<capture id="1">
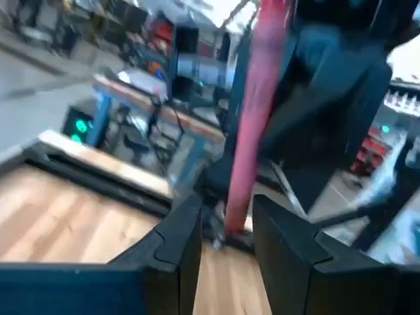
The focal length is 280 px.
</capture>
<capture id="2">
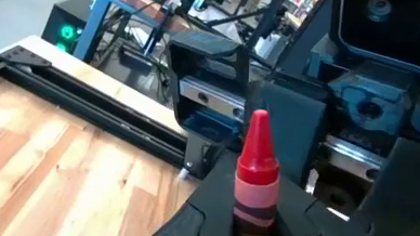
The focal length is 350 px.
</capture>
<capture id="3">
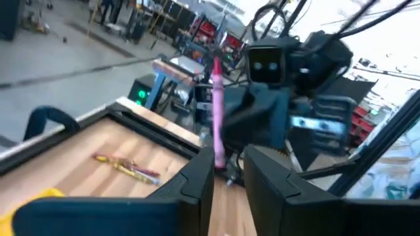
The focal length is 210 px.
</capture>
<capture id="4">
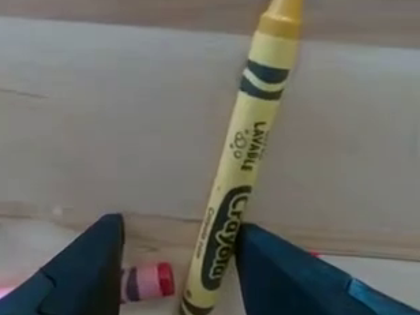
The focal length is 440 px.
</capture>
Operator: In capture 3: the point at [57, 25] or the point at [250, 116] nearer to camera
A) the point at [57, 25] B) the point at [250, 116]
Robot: B
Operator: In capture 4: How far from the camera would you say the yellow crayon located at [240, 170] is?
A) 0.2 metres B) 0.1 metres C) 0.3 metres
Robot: B
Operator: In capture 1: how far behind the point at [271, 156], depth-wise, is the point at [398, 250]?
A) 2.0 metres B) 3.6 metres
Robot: A
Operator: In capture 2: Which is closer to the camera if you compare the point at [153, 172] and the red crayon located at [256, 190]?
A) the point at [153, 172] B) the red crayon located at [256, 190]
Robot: B
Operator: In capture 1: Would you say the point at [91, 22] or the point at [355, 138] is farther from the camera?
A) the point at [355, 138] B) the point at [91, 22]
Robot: B
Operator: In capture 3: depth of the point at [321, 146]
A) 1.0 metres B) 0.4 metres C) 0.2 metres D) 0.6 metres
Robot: C
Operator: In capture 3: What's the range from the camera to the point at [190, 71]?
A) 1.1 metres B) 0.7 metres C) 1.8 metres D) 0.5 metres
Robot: C
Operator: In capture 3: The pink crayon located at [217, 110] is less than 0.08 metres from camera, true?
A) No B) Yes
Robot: A
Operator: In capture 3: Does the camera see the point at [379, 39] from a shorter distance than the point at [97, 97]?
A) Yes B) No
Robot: B
